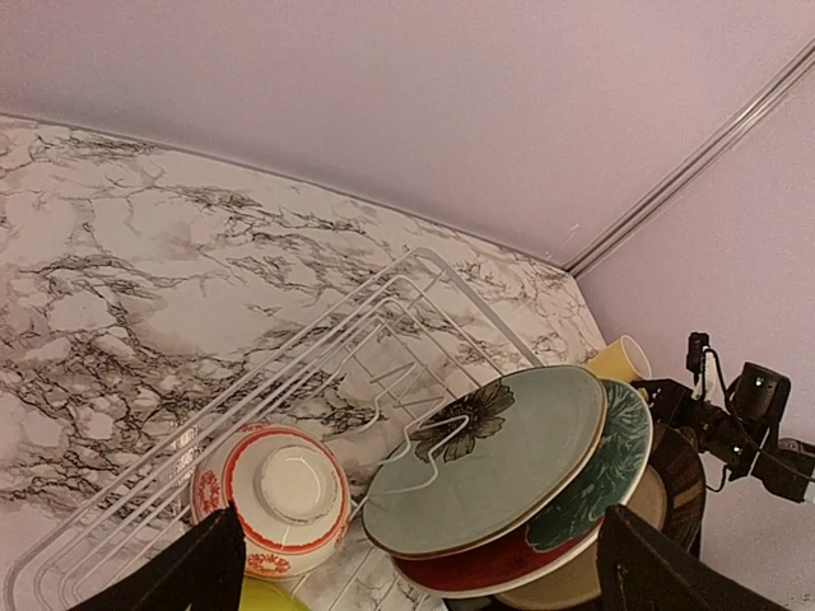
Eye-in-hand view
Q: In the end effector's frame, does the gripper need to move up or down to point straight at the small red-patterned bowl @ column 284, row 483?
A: down
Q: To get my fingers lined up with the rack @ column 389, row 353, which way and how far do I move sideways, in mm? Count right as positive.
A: -30
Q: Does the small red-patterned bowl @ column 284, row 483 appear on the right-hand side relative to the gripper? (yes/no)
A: no
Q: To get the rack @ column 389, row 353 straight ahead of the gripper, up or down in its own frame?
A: down
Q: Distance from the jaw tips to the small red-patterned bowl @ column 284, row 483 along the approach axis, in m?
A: 0.103
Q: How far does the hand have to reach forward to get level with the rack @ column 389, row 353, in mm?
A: 334
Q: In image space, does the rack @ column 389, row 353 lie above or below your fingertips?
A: above
